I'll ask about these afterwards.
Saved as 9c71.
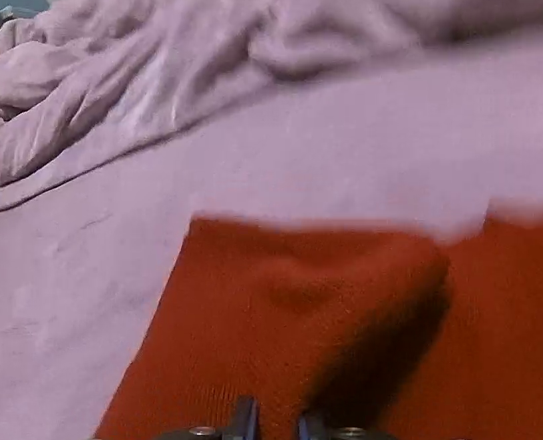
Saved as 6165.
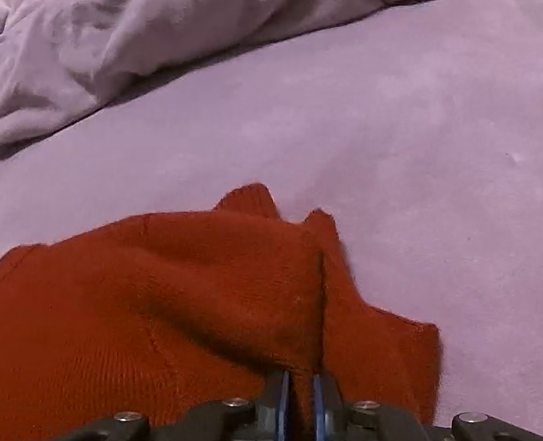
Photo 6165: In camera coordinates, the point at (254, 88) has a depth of 395 millimetres.
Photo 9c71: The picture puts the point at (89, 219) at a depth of 485 millimetres.
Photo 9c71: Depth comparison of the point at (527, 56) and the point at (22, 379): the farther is the point at (527, 56).
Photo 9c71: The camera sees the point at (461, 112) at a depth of 360 millimetres.
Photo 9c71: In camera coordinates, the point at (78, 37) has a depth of 815 millimetres.
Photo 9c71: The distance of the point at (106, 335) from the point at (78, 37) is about 690 millimetres.
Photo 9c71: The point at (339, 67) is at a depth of 512 millimetres.
